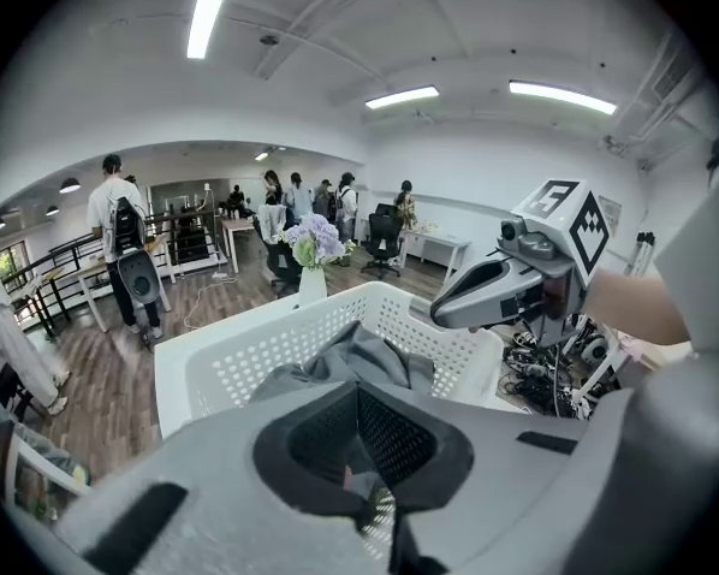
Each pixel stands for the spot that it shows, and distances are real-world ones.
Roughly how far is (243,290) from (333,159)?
13.185 ft

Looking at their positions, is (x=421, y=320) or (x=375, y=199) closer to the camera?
(x=421, y=320)

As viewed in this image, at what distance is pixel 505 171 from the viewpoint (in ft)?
8.125

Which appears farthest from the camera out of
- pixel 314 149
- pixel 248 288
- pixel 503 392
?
pixel 314 149

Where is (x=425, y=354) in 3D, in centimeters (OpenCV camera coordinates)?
(12.5, 12.6, 32.2)

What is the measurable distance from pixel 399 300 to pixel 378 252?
2.598 meters

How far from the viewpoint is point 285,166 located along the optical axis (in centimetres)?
371.3

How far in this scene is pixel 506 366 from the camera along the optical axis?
1.493m

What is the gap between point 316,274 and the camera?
16.16 inches

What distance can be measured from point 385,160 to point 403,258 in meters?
2.639

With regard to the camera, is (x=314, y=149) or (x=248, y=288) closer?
(x=248, y=288)

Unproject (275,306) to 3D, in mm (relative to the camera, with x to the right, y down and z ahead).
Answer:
(-305, 67, 622)

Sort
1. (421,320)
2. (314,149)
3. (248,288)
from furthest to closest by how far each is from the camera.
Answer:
(314,149)
(248,288)
(421,320)

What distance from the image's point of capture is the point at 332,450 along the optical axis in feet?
0.240

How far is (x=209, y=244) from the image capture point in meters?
2.754

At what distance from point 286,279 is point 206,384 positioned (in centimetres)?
209.3

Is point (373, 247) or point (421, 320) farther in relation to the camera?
point (373, 247)

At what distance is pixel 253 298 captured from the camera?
6.596ft

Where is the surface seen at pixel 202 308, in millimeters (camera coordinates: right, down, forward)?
(-1795, 228, 1672)

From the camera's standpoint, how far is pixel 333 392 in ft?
0.279

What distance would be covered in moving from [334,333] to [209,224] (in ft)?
12.499

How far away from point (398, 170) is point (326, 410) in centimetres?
485.5

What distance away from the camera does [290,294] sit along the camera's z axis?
2135 mm
